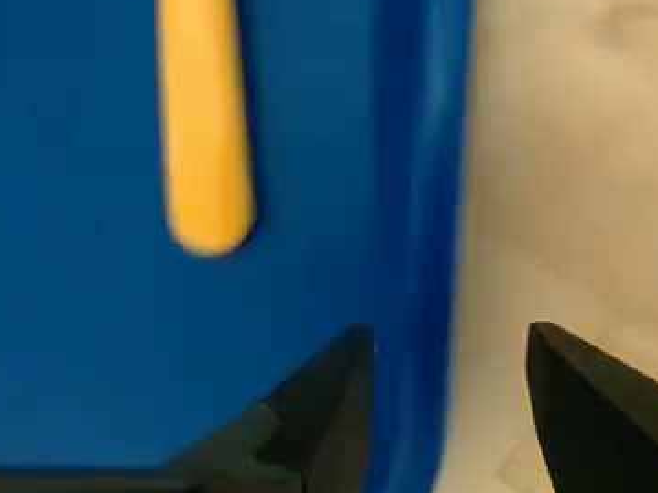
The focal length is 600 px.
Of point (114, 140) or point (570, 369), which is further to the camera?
point (114, 140)

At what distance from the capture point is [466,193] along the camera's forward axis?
12.8 cm

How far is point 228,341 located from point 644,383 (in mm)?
98

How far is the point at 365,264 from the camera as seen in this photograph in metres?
0.136

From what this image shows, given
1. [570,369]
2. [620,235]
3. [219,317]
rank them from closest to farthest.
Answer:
[570,369] < [620,235] < [219,317]

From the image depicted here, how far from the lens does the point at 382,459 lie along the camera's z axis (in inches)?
5.53

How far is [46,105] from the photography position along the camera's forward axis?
0.150 m

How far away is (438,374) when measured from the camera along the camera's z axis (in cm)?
13.5

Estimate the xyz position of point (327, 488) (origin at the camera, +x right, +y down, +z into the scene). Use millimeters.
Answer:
(0, 27, 67)

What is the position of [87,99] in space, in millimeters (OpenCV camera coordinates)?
(-57, -35, 148)

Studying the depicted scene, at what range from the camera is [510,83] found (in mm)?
123

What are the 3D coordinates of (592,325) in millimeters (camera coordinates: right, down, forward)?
(58, 17, 124)

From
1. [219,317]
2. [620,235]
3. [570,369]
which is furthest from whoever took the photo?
[219,317]

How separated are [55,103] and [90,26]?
0.067 ft

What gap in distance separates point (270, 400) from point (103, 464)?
4.16 inches

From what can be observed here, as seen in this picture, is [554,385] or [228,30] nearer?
[554,385]

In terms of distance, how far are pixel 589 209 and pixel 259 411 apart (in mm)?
85

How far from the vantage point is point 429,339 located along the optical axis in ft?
0.440

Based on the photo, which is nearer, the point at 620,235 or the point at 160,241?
the point at 620,235

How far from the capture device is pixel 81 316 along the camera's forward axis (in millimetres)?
156

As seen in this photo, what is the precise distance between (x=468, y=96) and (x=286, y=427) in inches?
3.39

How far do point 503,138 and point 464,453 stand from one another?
0.073m

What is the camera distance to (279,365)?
144 mm
